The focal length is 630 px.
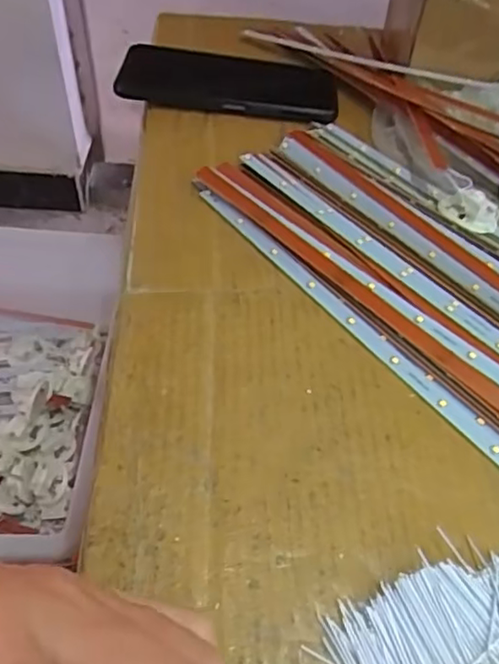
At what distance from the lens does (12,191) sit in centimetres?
165.0

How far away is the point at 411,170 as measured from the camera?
44.4cm

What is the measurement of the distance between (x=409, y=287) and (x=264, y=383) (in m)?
0.102

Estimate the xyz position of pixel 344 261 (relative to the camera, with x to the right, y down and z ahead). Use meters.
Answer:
(0.055, -0.040, 0.357)

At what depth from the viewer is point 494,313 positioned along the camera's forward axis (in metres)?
0.339

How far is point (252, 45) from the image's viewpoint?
1.887ft

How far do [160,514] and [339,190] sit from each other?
240mm

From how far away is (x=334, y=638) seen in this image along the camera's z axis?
0.746 feet

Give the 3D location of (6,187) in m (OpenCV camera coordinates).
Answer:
(-0.602, -0.359, 1.646)

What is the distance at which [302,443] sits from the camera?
0.943ft

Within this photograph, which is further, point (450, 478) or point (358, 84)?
point (358, 84)

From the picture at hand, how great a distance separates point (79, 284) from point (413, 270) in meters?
0.555

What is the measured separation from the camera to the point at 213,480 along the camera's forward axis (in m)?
0.273

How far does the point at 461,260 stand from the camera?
36.8cm

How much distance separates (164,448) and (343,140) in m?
0.277

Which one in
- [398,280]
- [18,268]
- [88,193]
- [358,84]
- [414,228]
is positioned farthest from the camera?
[88,193]

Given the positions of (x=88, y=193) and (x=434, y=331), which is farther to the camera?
(x=88, y=193)

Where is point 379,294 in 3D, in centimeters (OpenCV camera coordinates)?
(7.1, -2.1, 34.0)

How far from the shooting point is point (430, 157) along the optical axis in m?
0.448

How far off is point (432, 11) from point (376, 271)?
0.872ft

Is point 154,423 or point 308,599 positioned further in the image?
point 154,423

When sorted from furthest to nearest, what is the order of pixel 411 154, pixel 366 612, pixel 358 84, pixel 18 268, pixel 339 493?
pixel 18 268 → pixel 358 84 → pixel 411 154 → pixel 339 493 → pixel 366 612

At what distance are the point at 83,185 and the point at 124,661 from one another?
1.612m
